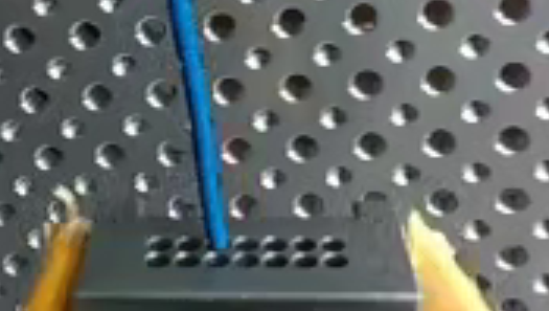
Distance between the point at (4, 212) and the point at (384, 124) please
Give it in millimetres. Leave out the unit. 129
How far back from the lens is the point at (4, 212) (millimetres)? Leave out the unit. 310
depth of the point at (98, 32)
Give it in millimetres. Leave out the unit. 276
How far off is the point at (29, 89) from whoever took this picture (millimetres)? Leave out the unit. 283
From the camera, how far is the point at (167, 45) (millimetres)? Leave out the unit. 271
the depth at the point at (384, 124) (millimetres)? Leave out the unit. 277
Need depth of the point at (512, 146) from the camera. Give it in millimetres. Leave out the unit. 279
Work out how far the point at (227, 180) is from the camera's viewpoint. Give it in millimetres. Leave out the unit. 292
